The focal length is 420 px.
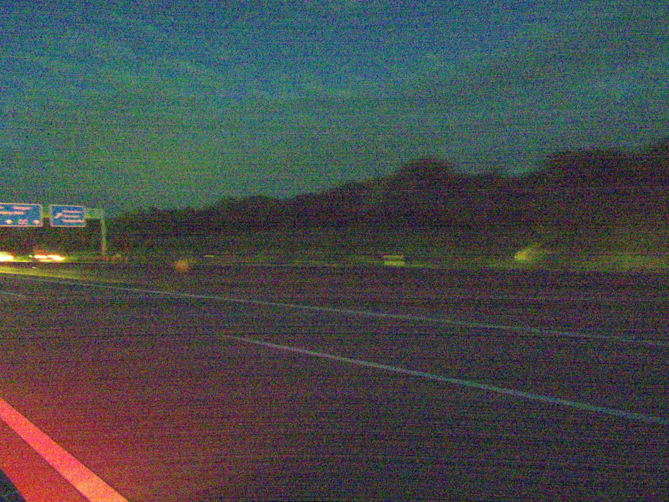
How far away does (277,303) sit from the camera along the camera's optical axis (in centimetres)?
1192

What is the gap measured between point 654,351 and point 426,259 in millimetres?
26469

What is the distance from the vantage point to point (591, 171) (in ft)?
106

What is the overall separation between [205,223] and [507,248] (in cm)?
5324

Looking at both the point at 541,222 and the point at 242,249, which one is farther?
the point at 242,249

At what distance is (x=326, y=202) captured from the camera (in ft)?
165

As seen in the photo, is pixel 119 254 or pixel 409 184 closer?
pixel 409 184

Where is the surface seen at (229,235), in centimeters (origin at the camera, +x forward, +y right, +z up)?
(6400, -1634, 230)

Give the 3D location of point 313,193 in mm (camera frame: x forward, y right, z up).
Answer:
(56092, -2822, 7612)

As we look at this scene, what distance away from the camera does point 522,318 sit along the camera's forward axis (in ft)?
29.3

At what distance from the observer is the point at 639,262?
23.8 meters

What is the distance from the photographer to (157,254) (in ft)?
209

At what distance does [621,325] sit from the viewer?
7971 mm

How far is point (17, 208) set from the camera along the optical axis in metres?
63.3

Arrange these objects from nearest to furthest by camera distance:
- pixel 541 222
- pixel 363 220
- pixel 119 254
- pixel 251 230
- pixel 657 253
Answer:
1. pixel 657 253
2. pixel 541 222
3. pixel 363 220
4. pixel 251 230
5. pixel 119 254

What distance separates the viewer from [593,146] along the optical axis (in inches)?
1346

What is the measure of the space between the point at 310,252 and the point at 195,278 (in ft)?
81.7

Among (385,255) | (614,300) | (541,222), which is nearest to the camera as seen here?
(614,300)

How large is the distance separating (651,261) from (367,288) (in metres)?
19.7

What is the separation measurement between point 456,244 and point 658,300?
84.0 feet

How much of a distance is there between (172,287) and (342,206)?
1285 inches

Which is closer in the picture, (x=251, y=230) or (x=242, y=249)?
(x=242, y=249)

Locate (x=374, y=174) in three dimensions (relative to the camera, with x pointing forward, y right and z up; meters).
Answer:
(43.49, 4.08, 7.67)
